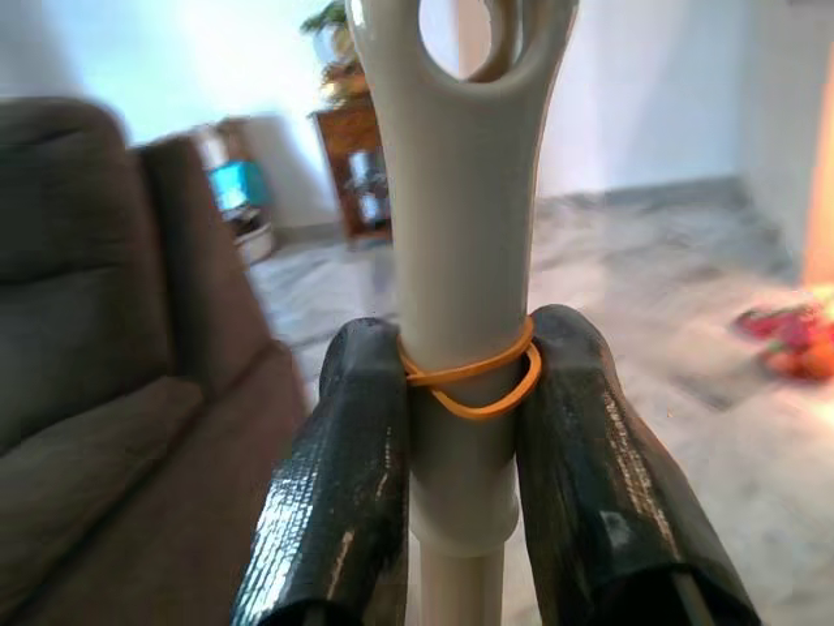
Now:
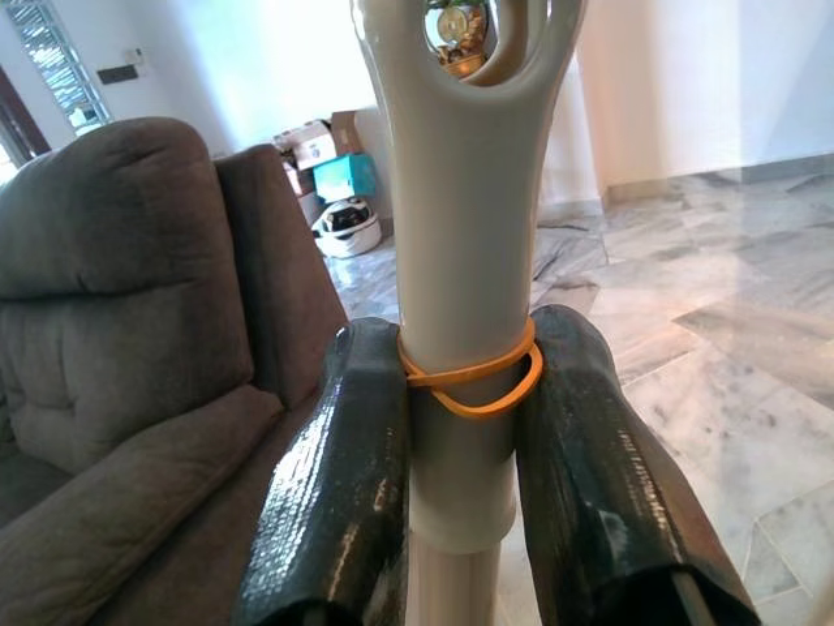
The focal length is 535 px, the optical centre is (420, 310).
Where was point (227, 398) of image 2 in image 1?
[147, 389]
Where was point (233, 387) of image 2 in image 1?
[154, 379]
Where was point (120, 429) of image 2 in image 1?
[19, 428]
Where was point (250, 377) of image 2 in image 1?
[172, 369]
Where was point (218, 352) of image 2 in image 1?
[138, 342]
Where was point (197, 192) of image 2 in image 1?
[117, 177]
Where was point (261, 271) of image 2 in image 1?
[183, 261]
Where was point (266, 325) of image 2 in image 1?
[188, 315]
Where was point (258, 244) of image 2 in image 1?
[181, 233]
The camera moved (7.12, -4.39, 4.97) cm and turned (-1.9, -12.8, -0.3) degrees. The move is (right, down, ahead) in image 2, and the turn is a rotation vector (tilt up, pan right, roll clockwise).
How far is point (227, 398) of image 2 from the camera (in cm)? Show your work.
Match in image 1: (147, 389)
Lens distortion: small
Corrected for the turn = (147, 389) rotated by (1.9, 12.8, 0.3) degrees = (285, 364)
Disparity in x = 285 - 227 = 58 px
Pixels from centre = 285 - 420 = -135 px
Depth = (focal length × move right - pixels from centre × move ahead) / disparity = (535 × 7.12 - (-135) × 4.97) / 58 = (3809.2 - (-670.95)) / 58 = 4480.15 / 58 = 77.2 cm
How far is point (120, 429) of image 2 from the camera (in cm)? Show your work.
Match in image 1: (19, 428)
Lens distortion: small
Corrected for the turn = (19, 428) rotated by (1.9, 12.8, 0.3) degrees = (182, 395)
Disparity in x = 182 - 120 = 62 px
Pixels from centre = 182 - 420 = -238 px
Depth = (focal length × move right - pixels from centre × move ahead) / disparity = (535 × 7.12 - (-238) × 4.97) / 62 = (3809.2 - (-1182.86)) / 62 = 4992.06 / 62 = 80.5 cm
